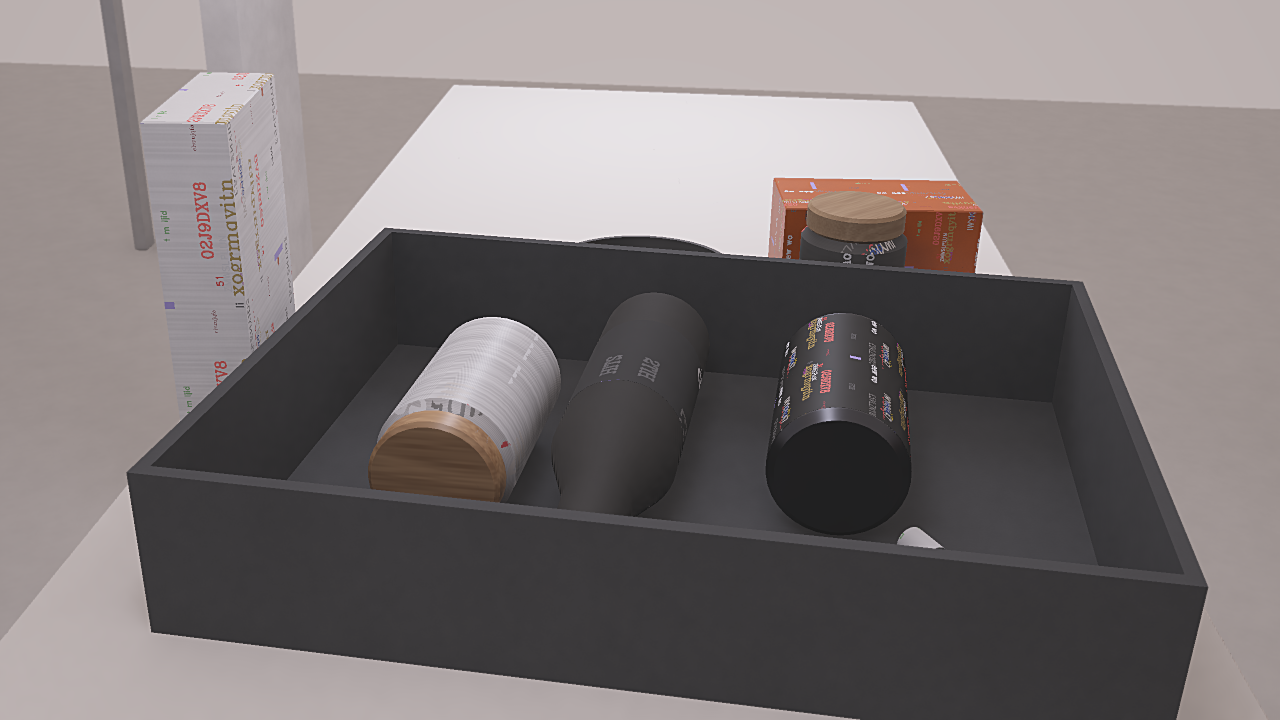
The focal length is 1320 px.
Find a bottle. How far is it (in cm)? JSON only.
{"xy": [631, 408], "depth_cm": 60.0}
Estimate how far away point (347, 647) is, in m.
0.53
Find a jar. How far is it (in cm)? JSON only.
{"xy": [470, 415], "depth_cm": 58.5}
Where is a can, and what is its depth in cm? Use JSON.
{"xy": [840, 427], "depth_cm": 58.7}
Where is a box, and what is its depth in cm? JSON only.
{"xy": [218, 224], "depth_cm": 58.9}
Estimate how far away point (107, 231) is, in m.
3.46
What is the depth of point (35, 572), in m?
2.03
